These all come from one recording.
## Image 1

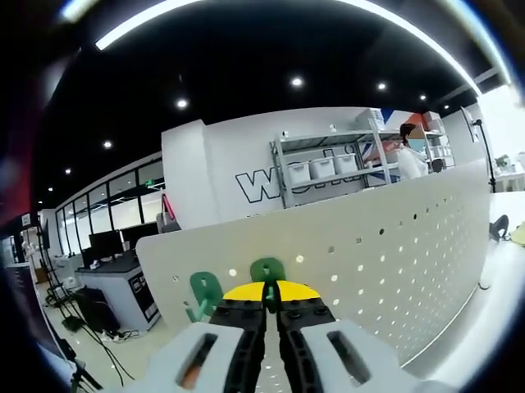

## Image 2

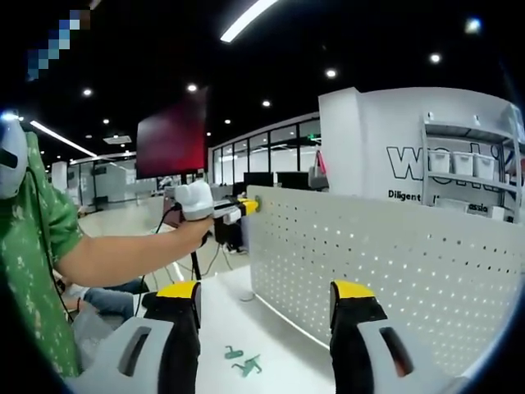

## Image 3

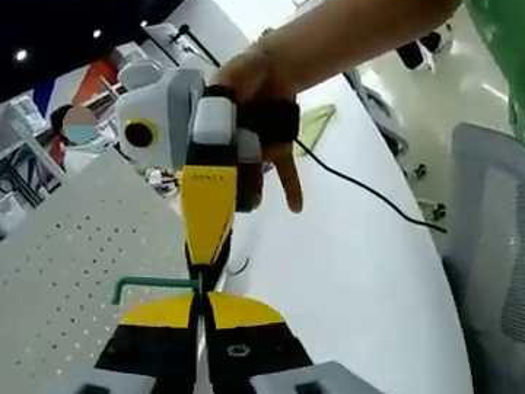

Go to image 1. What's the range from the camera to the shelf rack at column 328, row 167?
204 centimeters
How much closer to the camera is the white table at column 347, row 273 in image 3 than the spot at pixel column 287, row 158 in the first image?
216 centimeters
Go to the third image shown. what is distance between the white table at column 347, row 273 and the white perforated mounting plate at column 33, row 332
44 centimeters
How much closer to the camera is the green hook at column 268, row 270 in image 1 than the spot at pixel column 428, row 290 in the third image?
21 centimeters
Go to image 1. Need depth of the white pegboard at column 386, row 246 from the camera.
13 centimeters
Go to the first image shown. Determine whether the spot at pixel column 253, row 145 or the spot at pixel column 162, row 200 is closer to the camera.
The spot at pixel column 162, row 200
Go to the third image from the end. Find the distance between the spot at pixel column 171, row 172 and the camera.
224 centimeters
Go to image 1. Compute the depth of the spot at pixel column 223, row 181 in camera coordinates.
254 centimeters
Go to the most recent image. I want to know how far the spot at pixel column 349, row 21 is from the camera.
23 centimeters
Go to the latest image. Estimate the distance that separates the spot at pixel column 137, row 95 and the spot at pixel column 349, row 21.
19 centimeters
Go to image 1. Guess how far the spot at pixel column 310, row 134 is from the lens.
264 centimeters
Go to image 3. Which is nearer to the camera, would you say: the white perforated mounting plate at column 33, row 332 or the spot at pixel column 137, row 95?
The spot at pixel column 137, row 95
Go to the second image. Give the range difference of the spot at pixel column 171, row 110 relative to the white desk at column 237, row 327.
24 centimeters
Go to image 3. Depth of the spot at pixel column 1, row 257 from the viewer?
29 centimeters
